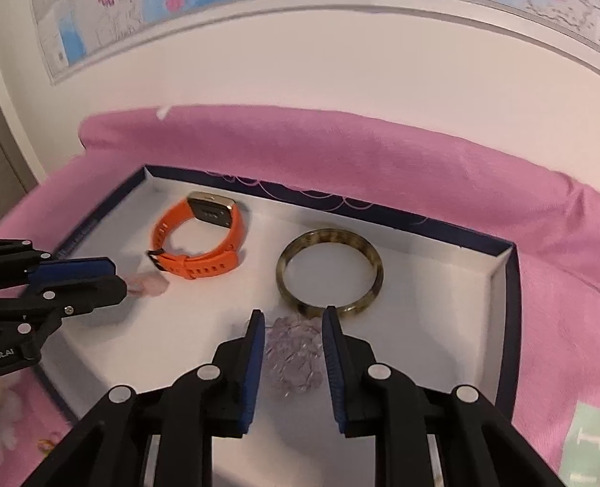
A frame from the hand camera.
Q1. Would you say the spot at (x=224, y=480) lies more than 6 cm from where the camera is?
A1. yep

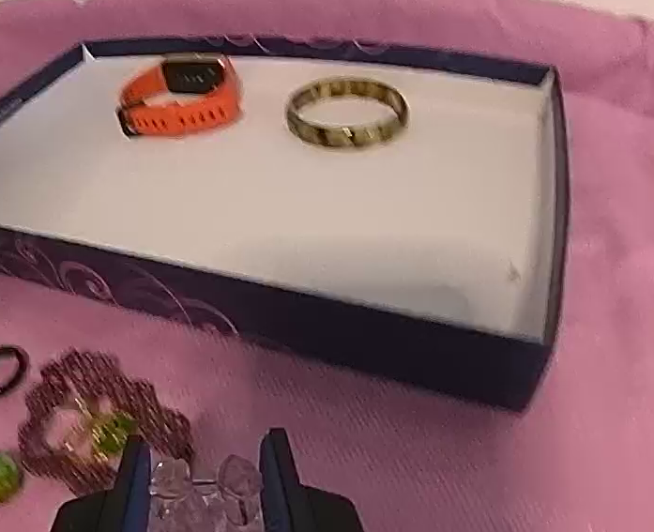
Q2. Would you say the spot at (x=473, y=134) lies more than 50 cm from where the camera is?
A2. nope

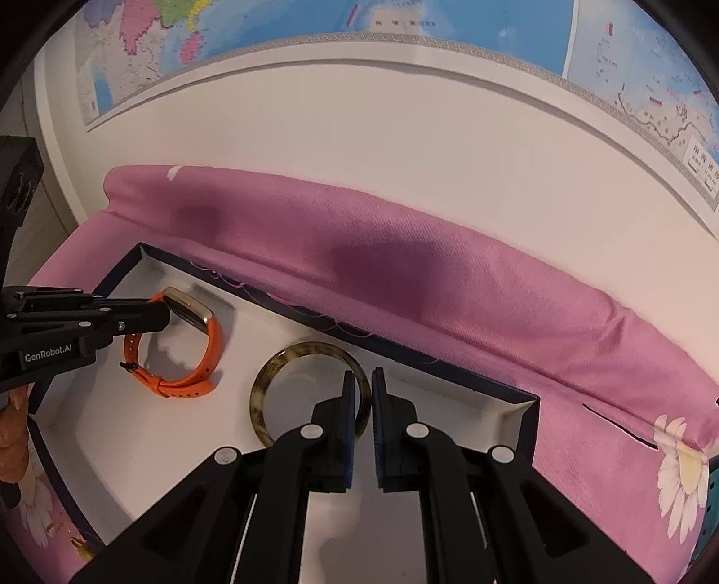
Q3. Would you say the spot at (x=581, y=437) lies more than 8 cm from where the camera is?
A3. yep

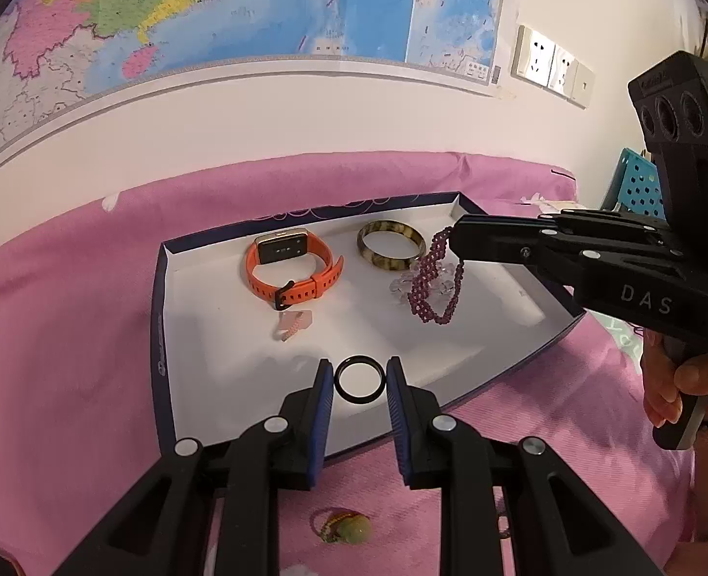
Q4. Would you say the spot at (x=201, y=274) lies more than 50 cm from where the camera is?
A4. nope

